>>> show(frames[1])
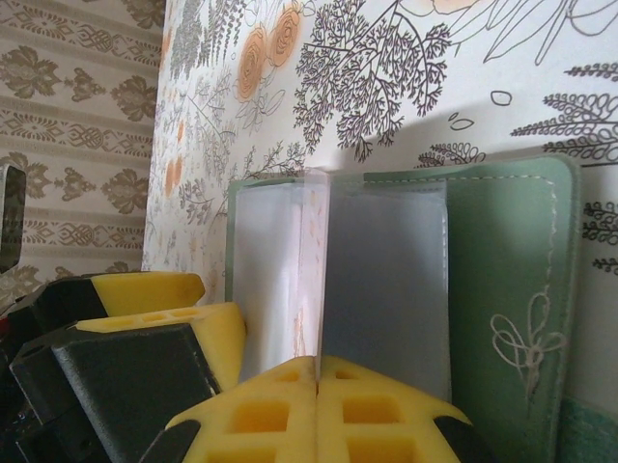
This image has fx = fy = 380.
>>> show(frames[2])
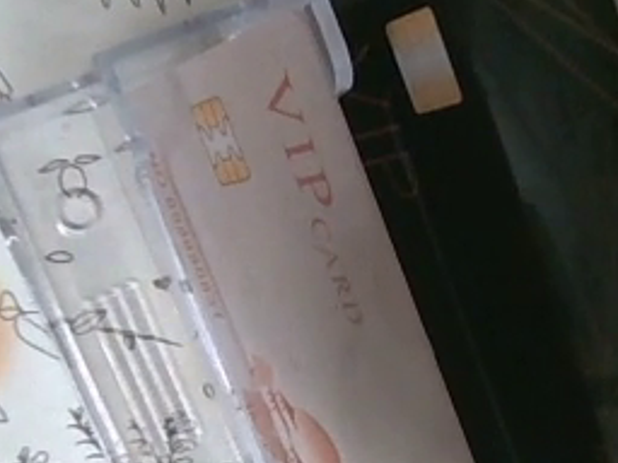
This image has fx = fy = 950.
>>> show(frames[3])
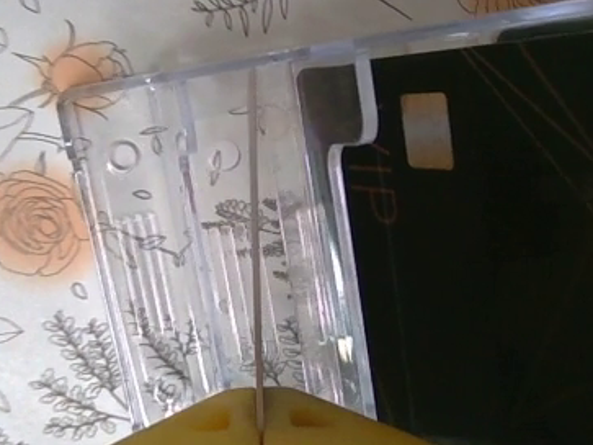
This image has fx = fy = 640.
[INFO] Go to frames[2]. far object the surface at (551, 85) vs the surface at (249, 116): The surface at (249, 116).
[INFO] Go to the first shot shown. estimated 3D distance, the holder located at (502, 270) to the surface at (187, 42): 386mm.
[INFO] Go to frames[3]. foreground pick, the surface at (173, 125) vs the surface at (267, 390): The surface at (267, 390).
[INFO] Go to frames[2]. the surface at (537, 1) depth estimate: 88mm.
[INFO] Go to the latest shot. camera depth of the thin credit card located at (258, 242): 164mm.
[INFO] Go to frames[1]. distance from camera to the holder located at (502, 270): 74mm.
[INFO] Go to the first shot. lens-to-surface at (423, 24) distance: 101mm.
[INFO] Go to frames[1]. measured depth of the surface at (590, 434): 62mm.
